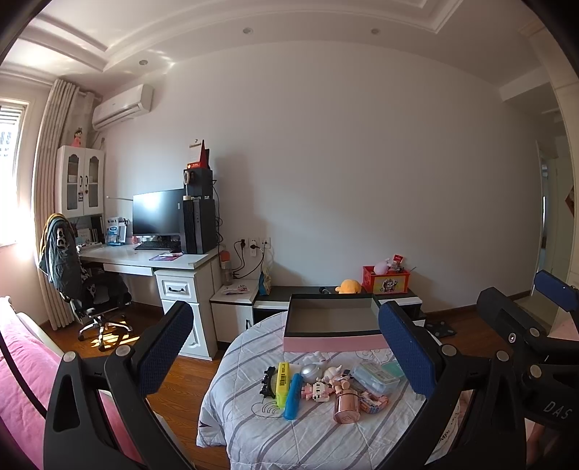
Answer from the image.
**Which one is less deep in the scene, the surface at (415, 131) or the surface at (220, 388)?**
The surface at (220, 388)

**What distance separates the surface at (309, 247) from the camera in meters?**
1.70 metres

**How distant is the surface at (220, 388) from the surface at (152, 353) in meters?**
0.40 metres

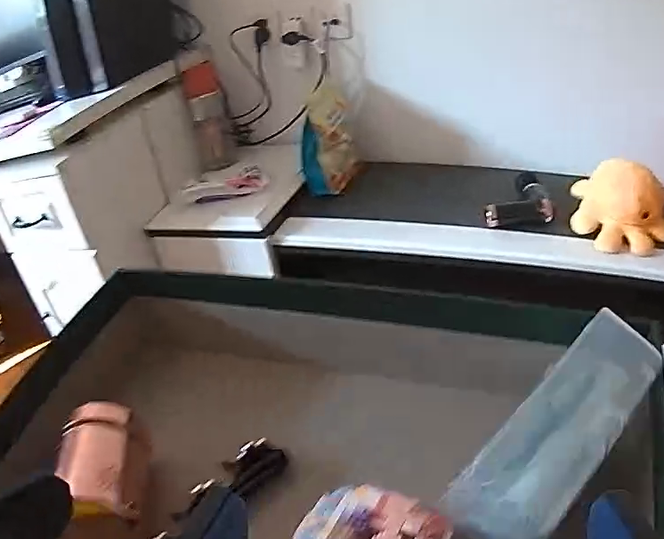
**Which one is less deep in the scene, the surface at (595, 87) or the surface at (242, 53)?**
The surface at (595, 87)

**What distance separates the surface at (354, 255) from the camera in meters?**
1.01 metres

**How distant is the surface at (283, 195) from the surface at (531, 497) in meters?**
1.00 metres

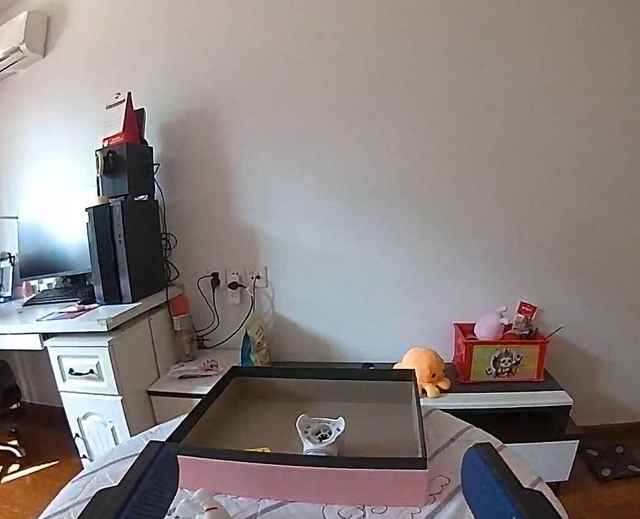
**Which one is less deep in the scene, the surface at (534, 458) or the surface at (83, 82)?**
The surface at (534, 458)

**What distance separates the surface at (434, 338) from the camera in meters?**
1.55 metres

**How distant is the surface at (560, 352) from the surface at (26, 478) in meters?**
2.41 metres

